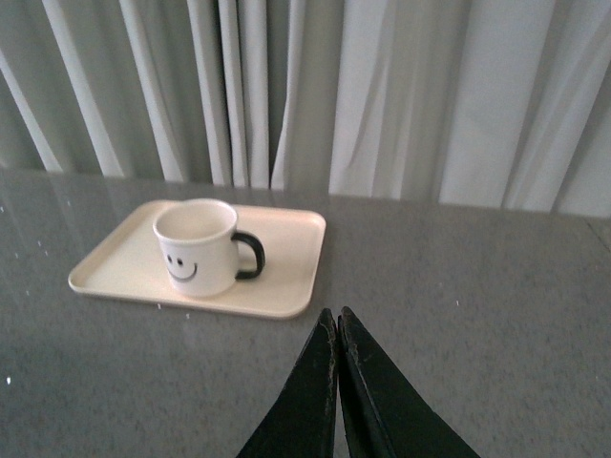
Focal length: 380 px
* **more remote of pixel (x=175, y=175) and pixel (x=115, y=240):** pixel (x=175, y=175)
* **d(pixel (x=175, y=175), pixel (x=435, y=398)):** 593 mm
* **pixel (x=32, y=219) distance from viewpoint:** 615 mm
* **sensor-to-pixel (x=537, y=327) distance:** 414 mm
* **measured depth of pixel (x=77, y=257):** 528 mm
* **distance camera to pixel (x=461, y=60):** 524 mm
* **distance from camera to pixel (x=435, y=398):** 343 mm
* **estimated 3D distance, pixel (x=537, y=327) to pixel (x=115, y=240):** 557 mm
